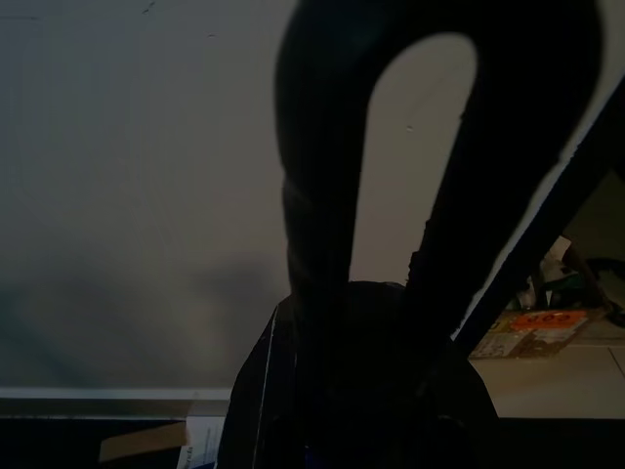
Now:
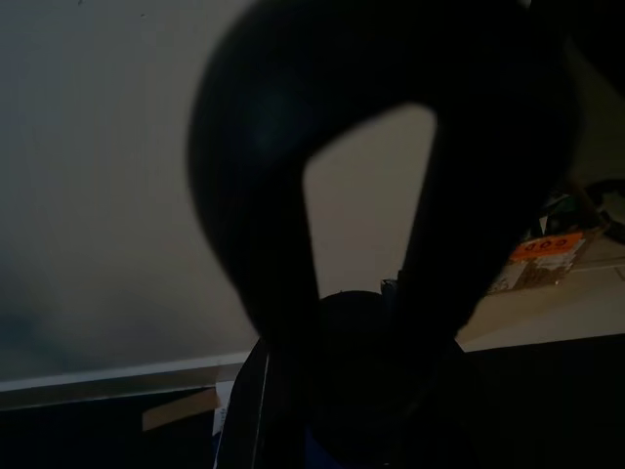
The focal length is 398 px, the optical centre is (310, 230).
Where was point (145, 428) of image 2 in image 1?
[101, 458]
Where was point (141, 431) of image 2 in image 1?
[97, 461]
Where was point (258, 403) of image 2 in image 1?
on the gripper
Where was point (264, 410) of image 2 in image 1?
on the gripper
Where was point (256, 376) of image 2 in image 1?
on the gripper
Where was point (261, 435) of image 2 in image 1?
on the gripper
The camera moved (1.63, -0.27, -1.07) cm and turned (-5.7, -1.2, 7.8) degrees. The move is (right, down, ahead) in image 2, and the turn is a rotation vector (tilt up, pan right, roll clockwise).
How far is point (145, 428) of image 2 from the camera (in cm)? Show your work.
In image 1: (101, 458)
Lens distortion: small
Without the rotation = (101, 458) rotated by (5.7, 1.2, -7.8) degrees = (150, 430)
Shift in x = 150 - 145 = 5 px, too small to triangulate
Depth by eye ≈ 69.5 cm
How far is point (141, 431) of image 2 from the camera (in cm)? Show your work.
In image 1: (97, 461)
Lens distortion: small
Without the rotation = (97, 461) rotated by (5.7, 1.2, -7.8) degrees = (147, 433)
Shift in x = 147 - 141 = 6 px, too small to triangulate
Depth by eye ≈ 69.4 cm
